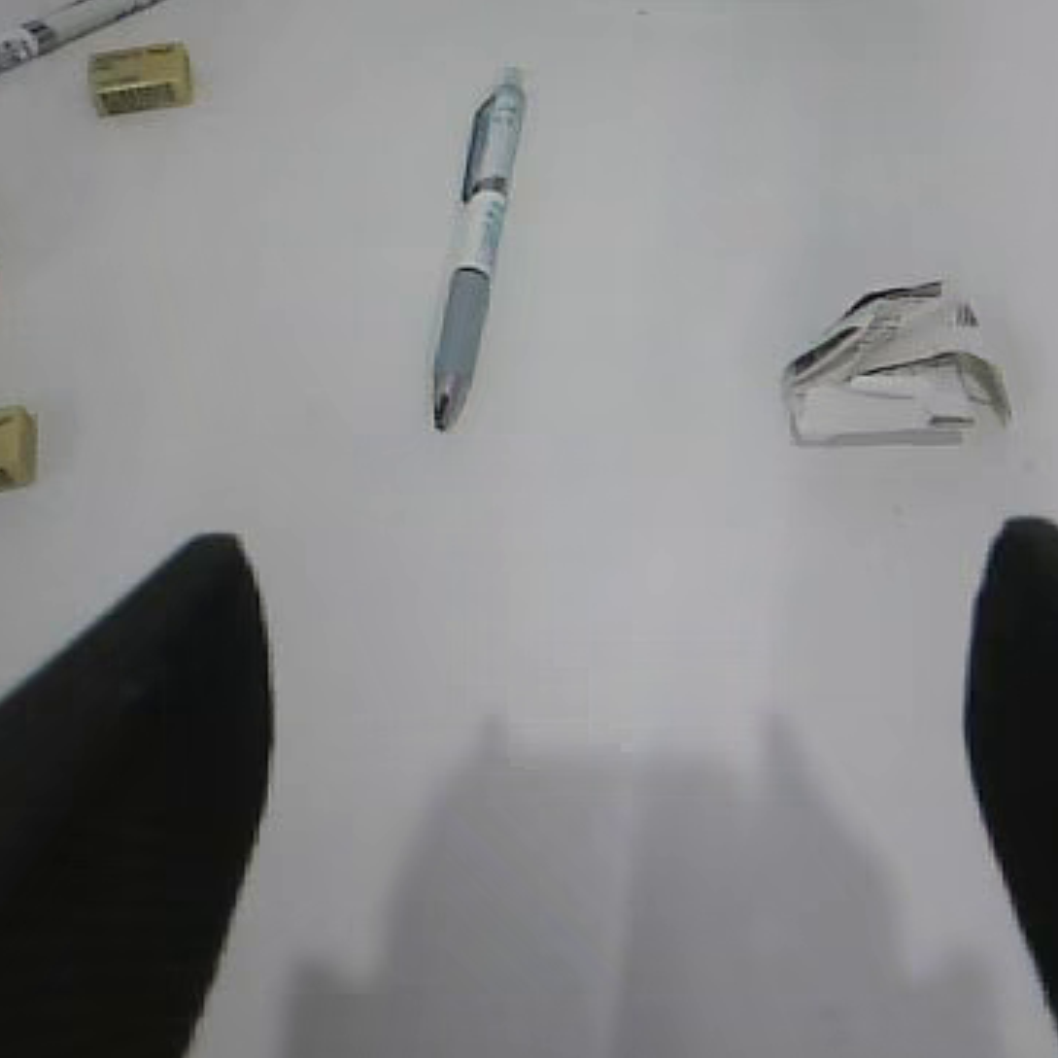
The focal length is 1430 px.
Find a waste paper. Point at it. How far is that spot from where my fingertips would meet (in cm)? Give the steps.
Where the fingertips would meet: pixel (624, 633), depth ≈ 12.1 cm
Waste paper: pixel (904, 368), depth ≈ 40.4 cm
Forward = object depth - fingertip depth = 40.4 - 12.1 = 28.3 cm
Right of the fingertips ≈ 7.6 cm
Down from the fingertips ≈ -1.5 cm
Total distance = √(forward² + right² + down²) = √(28.3² + 7.6² + (-1.5)²) = 29.3 cm
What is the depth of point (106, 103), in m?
0.479
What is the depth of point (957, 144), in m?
0.463
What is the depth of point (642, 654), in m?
0.357
